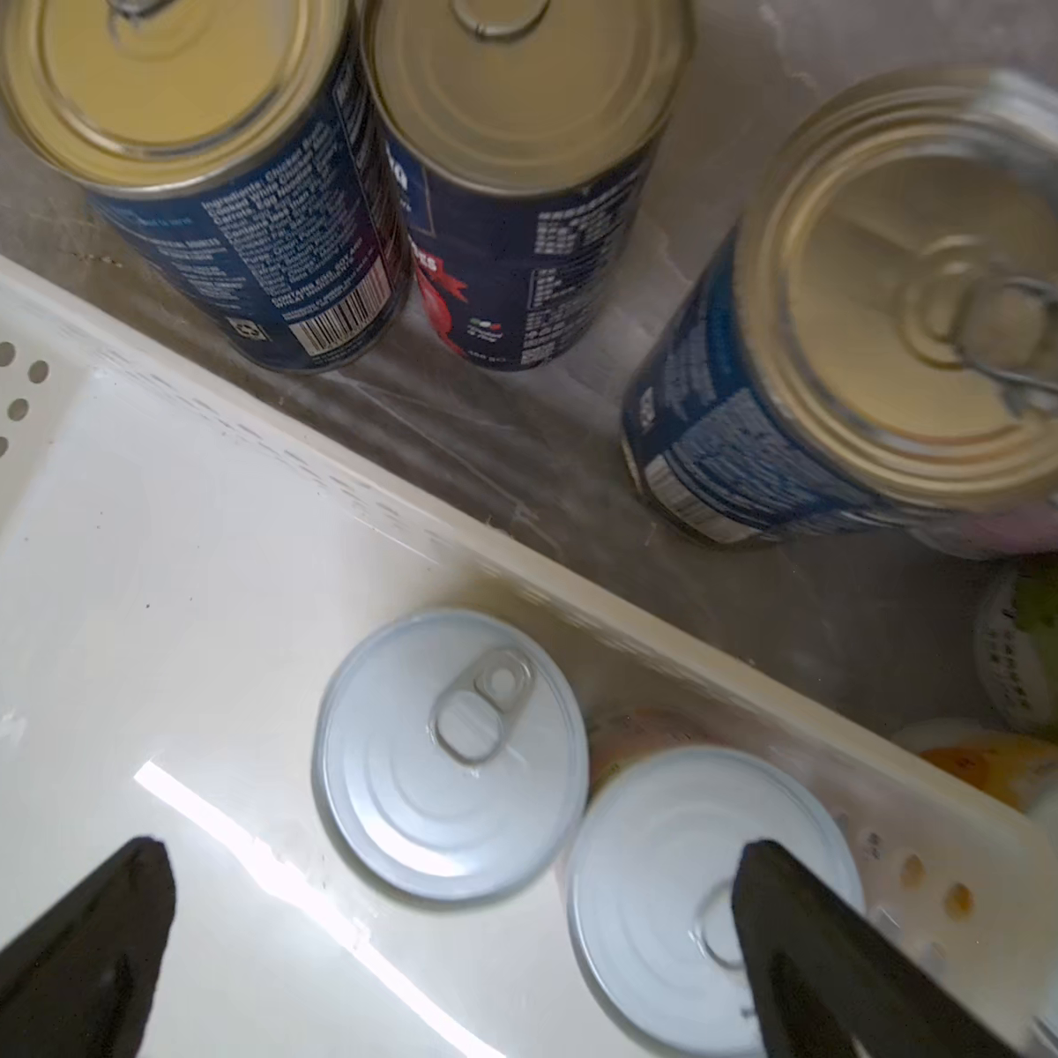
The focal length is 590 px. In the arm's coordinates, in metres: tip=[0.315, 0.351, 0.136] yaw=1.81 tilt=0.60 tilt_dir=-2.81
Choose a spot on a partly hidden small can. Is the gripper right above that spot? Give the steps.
Partly hidden small can: pixel (522, 93)
Going straight down, the gripper lands at: (460, 767)
Offset right in the image ~ 0.015 m
Offset up in the image ~ 0.146 m
Image right, in the arm's axes = (cos(yaw), sin(yaw)) = (cos(1.81), sin(1.81)) = (-0.237, 0.972)
Image up, in the arm's axes = (-sin(yaw), cos(yaw)) = (-0.972, -0.237)
Move = offset right * image right + offset up * image up = 0.015 * (-0.237, 0.972) + 0.146 * (-0.972, -0.237) = (-0.145, -0.020) m
New position = tip + move = (0.315, 0.351) + (-0.145, -0.020) = (0.170, 0.331) m
Length of the move = sqrt((-0.145)**2 + (-0.020)**2) = 0.146 m
Lined up (within 0.02 m)? 0.146 >= 0.02, so no
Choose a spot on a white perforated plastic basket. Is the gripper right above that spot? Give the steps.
White perforated plastic basket: pixel (22, 582)
Going straight down, the gripper lands at: (460, 767)
Offset right in the image ~ -0.176 m
Offset up in the image ~ 0.049 m
Image right, in the arm's axes = (cos(yaw), sin(yaw)) = (cos(1.81), sin(1.81)) = (-0.237, 0.972)
Image up, in the arm's axes = (-sin(yaw), cos(yaw)) = (-0.972, -0.237)
Move = offset right * image right + offset up * image up = -0.176 * (-0.237, 0.972) + 0.049 * (-0.972, -0.237) = (-0.006, -0.183) m
New position = tip + move = (0.315, 0.351) + (-0.006, -0.183) = (0.309, 0.168) m
Length of the move = sqrt((-0.006)**2 + (-0.183)**2) = 0.183 m
Lined up (within 0.02 m)? 0.183 >= 0.02, so no
